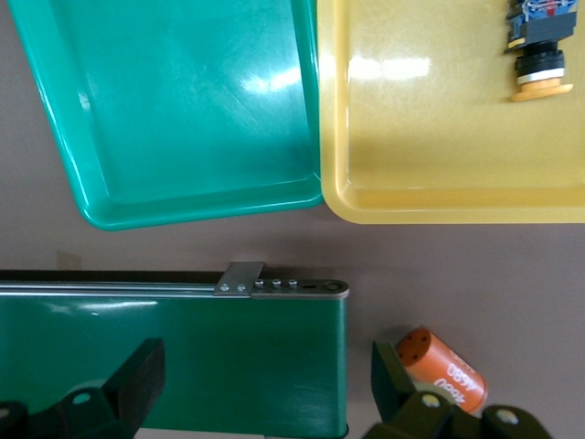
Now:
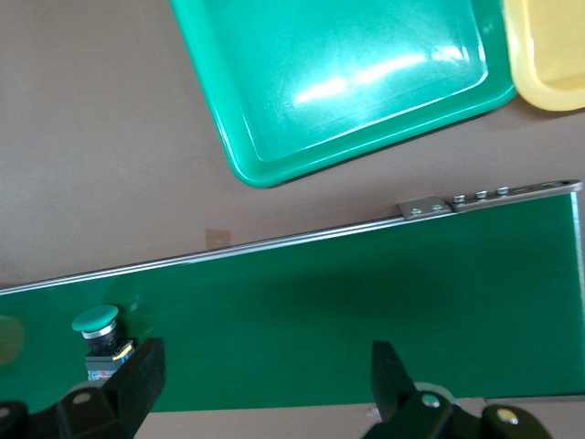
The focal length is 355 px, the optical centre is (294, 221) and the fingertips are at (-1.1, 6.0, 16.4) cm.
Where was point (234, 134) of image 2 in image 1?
[84, 176]
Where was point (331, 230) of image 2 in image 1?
[154, 284]
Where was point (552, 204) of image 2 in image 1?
[323, 306]
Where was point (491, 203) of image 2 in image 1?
[278, 296]
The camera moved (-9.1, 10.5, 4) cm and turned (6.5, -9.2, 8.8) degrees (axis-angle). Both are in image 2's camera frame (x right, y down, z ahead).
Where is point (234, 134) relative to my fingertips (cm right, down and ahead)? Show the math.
Match in image 1: (84, 176)
Lens distortion: small
Without the rotation = (84, 176) rotated by (-6.5, 9.2, -8.8) degrees = (154, 244)
Parallax in y = 244 − 134 = 110 px
Pixels from centre = 244 − 221 = 23 px
Depth = (focal length × move down − pixels from centre × move ahead) / parallax = (355 × 10.5 − 23 × 4) / 110 = (3727.5 − 92) / 110 = 3635.5 / 110 = 33.0 cm
Right of the camera = (x − centre x) × depth / focal length = (234 − 294) × 33.0 / 355 = -5.6 cm
Down from the camera = (y − centre y) × depth / focal length = (134 − 221) × 33.0 / 355 = -8.1 cm
From the fingertips = (right, down, depth) − fingertips = (-5.6, -8.1, 33.0) − (-1.1, 6.0, 16.4) = (-4.5, -14.1, 16.6) cm
Between the fingers? no
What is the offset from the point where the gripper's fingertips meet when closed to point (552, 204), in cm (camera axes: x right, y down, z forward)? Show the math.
Match in image 1: (323, 306)
Lens distortion: small
Without the rotation = (323, 306) rotated by (-6.5, 9.2, -8.8) degrees = (400, 343)
Parallax in x = 400 − 552 = -152 px
Pixels from centre = 400 − 294 = 106 px
Depth = (focal length × move right − pixels from centre × move ahead) / parallax = (355 × (-9.1) − 106 × 4) / (-152) = (-3230.5 − 424) / (-152) = -3654.5 / (-152) = 24.0 cm
Right of the camera ≈ 17.7 cm
Down from the camera ≈ -1.1 cm
From the fingertips = (right, down, depth) − fingertips = (17.7, -1.1, 24.0) − (-1.1, 6.0, 16.4) = (18.8, -7.1, 7.6) cm
Between the fingers? no
